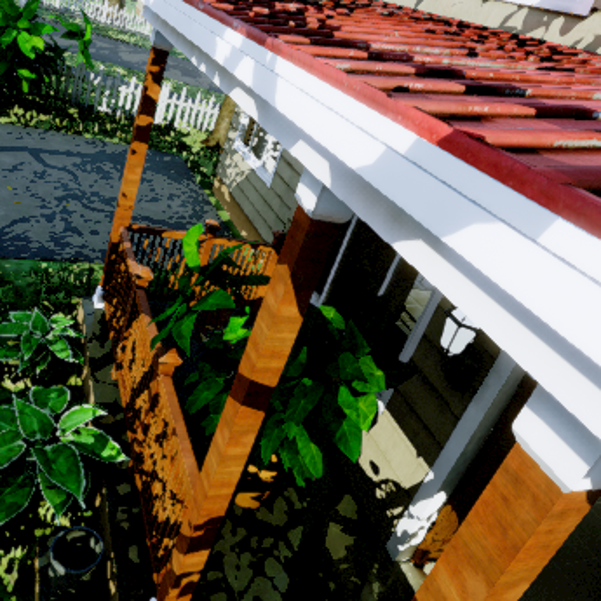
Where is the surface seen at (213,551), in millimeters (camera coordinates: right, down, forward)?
(-583, 1636, 3744)

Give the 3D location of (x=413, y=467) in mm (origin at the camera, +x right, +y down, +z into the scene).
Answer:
(801, 1188, 4126)

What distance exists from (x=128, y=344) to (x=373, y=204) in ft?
11.6

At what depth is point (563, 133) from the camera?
1241 mm

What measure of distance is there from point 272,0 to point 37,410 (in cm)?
321

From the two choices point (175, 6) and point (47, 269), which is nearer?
point (175, 6)

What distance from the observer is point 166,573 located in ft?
9.94

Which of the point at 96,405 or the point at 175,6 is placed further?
the point at 96,405

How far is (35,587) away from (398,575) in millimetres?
2417

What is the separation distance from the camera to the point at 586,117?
1521mm

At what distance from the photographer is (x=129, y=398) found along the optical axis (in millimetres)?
4334

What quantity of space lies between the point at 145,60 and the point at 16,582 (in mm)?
23490

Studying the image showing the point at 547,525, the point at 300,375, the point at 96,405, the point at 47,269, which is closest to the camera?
the point at 547,525

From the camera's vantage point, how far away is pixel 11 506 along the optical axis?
358 cm

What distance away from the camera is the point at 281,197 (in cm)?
826

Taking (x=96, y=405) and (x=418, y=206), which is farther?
(x=96, y=405)

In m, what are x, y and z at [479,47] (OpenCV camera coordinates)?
(0.85, -1.21, 2.62)

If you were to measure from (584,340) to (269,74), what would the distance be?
1.50m

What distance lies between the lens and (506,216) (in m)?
1.01

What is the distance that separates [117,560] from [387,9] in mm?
4168

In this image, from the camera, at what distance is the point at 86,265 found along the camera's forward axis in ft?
22.8

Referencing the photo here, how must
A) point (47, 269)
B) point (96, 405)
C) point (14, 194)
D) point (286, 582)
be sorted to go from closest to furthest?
point (286, 582)
point (96, 405)
point (47, 269)
point (14, 194)

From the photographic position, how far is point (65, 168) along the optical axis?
9.42m
